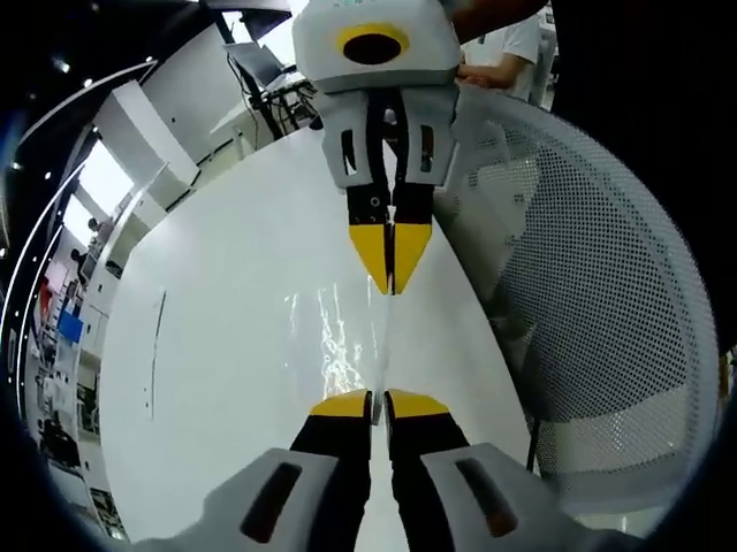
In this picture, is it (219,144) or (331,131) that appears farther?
(219,144)

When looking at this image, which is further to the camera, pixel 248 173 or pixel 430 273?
pixel 248 173

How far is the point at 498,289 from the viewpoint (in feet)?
0.79

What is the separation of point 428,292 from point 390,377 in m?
0.10

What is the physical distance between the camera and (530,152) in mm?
172

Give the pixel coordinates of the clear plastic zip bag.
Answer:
(346, 334)

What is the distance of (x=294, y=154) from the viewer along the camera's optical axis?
0.53 m

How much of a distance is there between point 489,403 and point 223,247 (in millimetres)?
493

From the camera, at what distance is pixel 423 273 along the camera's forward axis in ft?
0.89

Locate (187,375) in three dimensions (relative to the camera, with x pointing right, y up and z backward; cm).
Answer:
(-30.3, -16.1, -28.4)

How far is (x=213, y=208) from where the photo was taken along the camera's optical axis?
52.9cm

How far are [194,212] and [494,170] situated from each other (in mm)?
771

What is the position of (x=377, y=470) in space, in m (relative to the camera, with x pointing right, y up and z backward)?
(0.003, -0.183, -0.175)

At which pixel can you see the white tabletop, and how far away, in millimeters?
[219, 345], 296 millimeters

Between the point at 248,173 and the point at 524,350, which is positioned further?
the point at 248,173

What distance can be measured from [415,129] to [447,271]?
0.586 feet

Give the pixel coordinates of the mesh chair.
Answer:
(599, 334)

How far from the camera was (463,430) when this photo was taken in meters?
0.18

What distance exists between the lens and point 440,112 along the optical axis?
4.11 inches

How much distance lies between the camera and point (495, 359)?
0.659 feet
